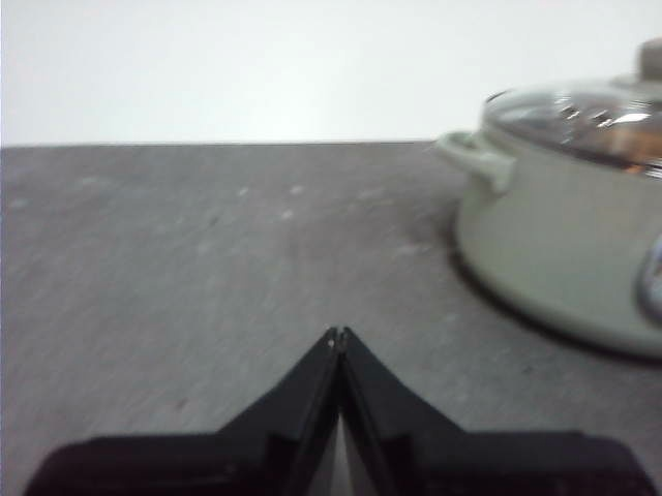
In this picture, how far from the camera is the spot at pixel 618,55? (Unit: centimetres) 76.9
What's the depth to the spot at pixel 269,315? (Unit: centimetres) 35.6
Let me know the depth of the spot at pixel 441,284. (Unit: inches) 15.7
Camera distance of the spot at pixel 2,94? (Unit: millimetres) 659
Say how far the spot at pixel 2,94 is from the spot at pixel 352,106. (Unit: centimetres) 50.1
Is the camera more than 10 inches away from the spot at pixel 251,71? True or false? true
